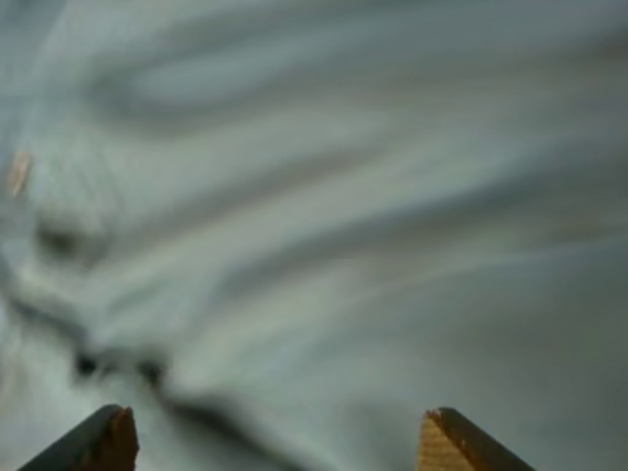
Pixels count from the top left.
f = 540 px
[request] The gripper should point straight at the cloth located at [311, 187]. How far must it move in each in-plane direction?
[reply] Right: 1.0 cm, up: 1.6 cm.
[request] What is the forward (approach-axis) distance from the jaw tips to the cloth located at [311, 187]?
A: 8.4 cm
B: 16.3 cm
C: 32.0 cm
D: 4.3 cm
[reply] A
